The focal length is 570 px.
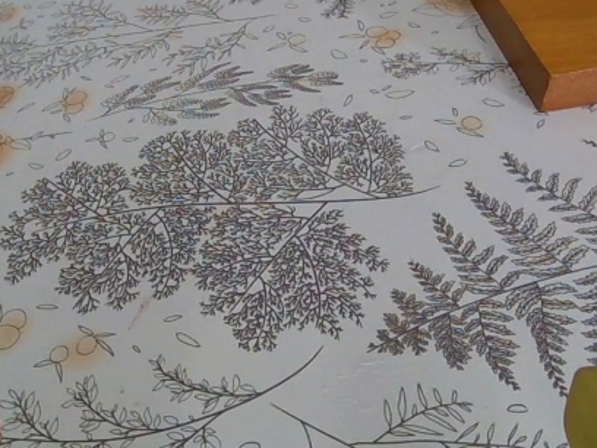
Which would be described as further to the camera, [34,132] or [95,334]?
[34,132]

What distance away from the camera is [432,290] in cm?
17.9

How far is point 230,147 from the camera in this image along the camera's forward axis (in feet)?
0.747

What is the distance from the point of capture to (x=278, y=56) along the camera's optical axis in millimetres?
260

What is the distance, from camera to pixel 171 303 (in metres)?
0.186

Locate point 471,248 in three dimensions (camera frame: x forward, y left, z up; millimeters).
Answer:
(186, -55, -8)

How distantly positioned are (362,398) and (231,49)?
177 millimetres

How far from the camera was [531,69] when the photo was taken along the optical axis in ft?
0.715

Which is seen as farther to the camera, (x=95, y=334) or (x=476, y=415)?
(x=95, y=334)

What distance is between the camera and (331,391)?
0.163 meters

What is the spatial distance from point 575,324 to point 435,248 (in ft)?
0.149

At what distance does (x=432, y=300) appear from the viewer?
0.580ft

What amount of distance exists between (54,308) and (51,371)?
0.023 metres

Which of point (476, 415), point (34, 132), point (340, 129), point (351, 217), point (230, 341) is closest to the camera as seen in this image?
point (476, 415)

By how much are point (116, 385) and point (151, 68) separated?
15.7 cm

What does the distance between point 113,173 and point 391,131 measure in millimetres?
112

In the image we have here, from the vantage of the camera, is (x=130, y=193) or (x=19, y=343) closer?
(x=19, y=343)

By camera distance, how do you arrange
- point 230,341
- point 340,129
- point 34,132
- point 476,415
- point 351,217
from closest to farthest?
point 476,415 → point 230,341 → point 351,217 → point 340,129 → point 34,132

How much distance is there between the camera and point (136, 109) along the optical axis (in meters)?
0.250

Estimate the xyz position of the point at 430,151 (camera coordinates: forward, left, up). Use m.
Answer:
(0.213, -0.049, 0.027)

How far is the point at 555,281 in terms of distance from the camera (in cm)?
17.6

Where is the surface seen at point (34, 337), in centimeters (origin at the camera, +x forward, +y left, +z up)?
(18.5, 8.7, -3.7)

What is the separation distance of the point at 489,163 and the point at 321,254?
0.231 ft
